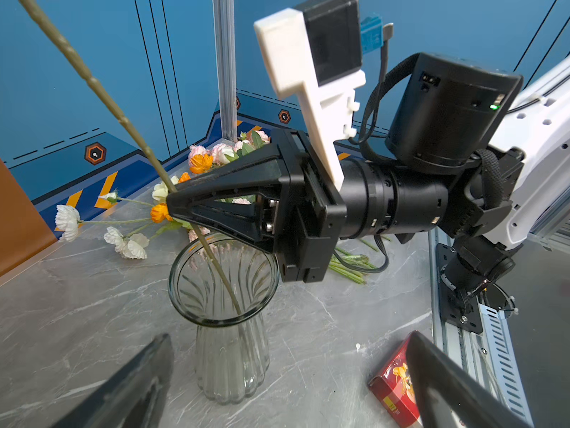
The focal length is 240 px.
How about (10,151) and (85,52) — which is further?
(85,52)

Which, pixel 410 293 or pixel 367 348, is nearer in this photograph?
pixel 367 348

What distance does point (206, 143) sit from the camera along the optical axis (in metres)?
0.852

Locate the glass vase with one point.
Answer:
(231, 364)

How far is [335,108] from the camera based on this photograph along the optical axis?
0.132 m

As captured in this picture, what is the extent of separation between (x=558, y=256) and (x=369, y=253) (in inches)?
20.19

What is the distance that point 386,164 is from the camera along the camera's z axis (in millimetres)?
183

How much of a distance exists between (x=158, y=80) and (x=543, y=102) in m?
0.717

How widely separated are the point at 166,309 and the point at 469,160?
452 millimetres

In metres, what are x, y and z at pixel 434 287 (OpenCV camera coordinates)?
(0.313, 0.143, 0.496)

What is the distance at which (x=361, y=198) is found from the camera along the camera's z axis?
0.543ft

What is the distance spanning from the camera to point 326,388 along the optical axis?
0.351 meters

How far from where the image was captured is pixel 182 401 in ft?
1.068

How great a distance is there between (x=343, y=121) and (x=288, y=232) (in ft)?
0.245

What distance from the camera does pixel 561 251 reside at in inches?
24.29

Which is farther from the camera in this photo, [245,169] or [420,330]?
[420,330]

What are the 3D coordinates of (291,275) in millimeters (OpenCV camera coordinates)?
(5, 38, 161)

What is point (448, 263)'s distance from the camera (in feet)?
1.629
